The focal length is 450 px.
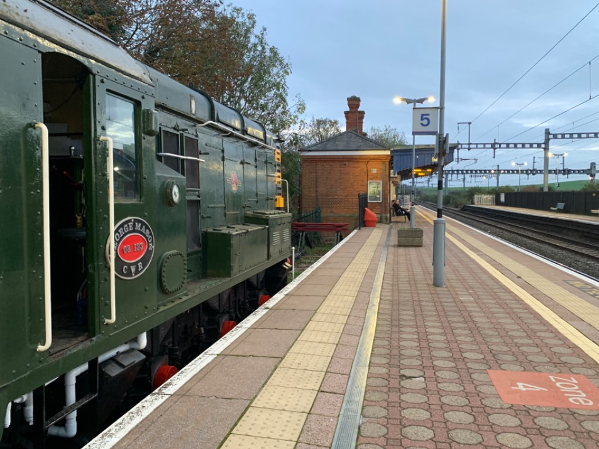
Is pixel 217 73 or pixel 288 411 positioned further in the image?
pixel 217 73

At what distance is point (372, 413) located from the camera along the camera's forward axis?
11.7ft

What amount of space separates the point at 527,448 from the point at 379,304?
4.34 meters

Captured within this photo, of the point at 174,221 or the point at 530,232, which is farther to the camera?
the point at 530,232

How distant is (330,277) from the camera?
969 centimetres

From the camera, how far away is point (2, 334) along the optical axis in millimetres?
2458

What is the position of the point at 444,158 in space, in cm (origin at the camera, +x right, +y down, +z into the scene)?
(306, -140, 949)

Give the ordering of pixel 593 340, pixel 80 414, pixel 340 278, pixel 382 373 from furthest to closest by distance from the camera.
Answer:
pixel 340 278, pixel 593 340, pixel 382 373, pixel 80 414

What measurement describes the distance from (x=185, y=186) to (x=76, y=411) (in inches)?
97.6

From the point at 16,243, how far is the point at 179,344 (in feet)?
9.76

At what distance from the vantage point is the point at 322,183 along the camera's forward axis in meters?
27.6

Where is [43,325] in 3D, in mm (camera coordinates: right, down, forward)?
(-1539, 608, 2756)

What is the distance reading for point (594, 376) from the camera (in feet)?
14.1

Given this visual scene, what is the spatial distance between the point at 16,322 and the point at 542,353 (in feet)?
16.3

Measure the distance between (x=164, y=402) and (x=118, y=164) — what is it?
1918 millimetres

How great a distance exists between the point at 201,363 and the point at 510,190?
76329 mm

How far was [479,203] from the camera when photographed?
6424 cm

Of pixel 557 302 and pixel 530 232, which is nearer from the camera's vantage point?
pixel 557 302

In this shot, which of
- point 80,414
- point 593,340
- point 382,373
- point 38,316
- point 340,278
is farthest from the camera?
point 340,278

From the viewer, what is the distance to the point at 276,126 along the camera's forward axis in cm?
2475

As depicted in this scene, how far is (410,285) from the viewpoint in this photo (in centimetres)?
896

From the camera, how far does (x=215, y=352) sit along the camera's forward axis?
4.85m

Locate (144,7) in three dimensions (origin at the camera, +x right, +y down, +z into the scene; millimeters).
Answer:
(-4603, -6483, 13631)
